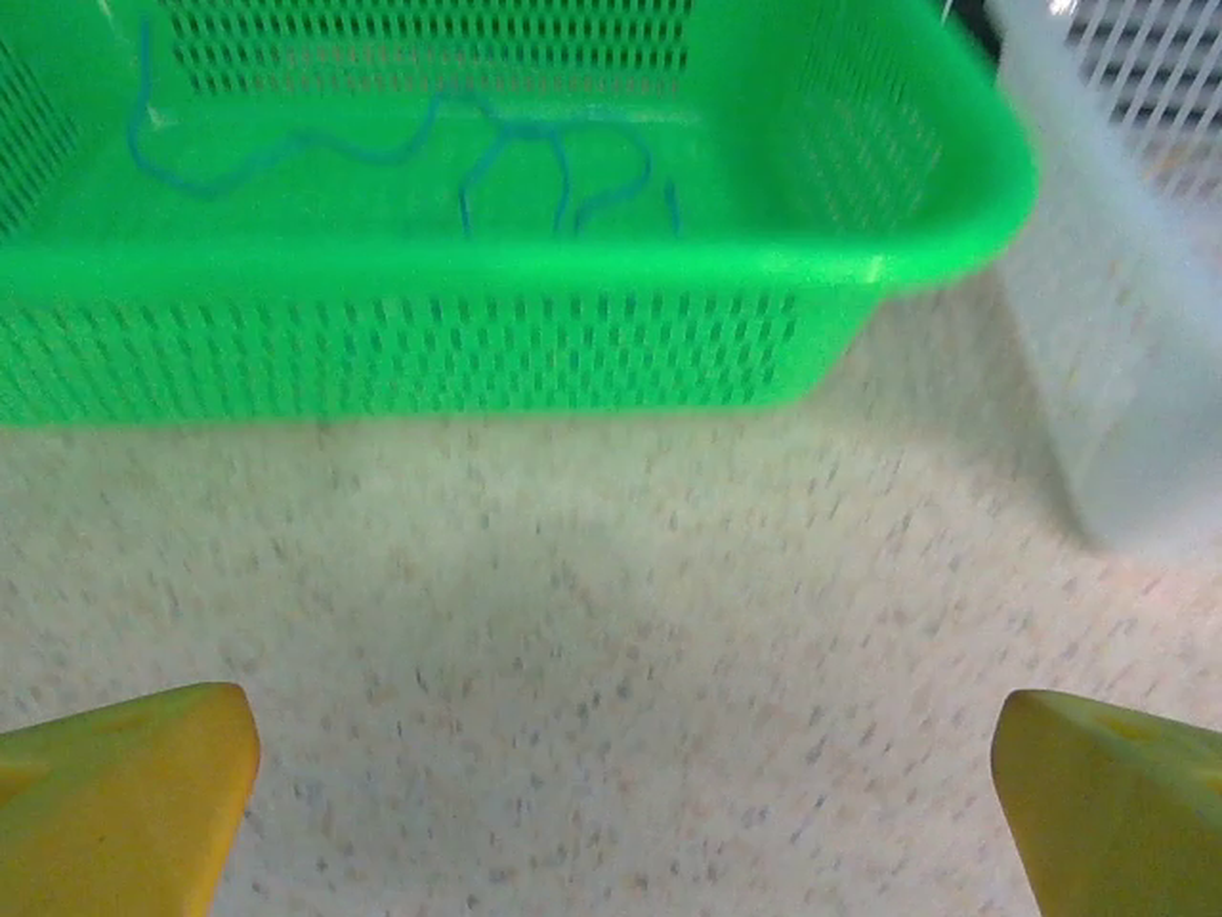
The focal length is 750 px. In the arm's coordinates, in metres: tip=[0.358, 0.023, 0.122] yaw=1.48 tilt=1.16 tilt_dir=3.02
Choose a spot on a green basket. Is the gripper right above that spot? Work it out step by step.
Green basket: pixel (898, 211)
Spot straight below the gripper: (591, 886)
Gap right in the image ~ 0.091 m
Gap up in the image ~ 0.182 m
Image right, in the arm's axes = (cos(yaw), sin(yaw)) = (cos(1.48), sin(1.48)) = (0.091, 0.996)
Image up, in the arm's axes = (-sin(yaw), cos(yaw)) = (-0.996, 0.091)
Move = gap right * image right + gap up * image up = 0.091 * (0.091, 0.996) + 0.182 * (-0.996, 0.091) = (-0.173, 0.107) m
New position = tip + move = (0.358, 0.023) + (-0.173, 0.107) = (0.185, 0.130) m
Distance to move = sqrt((-0.173)**2 + 0.107**2) = 0.203 m
Lined up (within 0.02 m)? 0.203 >= 0.02, so no
